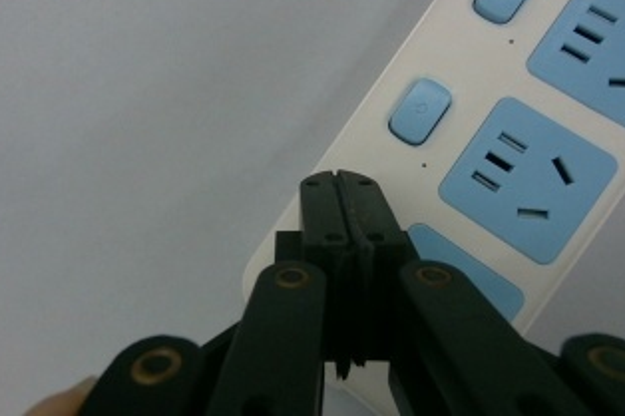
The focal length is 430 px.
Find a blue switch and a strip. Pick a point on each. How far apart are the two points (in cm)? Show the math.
Blue switch: pixel (420, 112), depth ≈ 12.1 cm
Strip: pixel (558, 100), depth ≈ 11.7 cm
Gap across the image ≈ 3.6 cm
Depth gap = 12.1 − 11.7 = 0.4 cm
Total distance = √(gap across the image² + depth gap²) = √(3.6² + 0.4²) = 3.6 cm
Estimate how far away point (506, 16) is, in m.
0.121
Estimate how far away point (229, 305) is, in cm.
15.7
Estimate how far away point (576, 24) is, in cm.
11.8
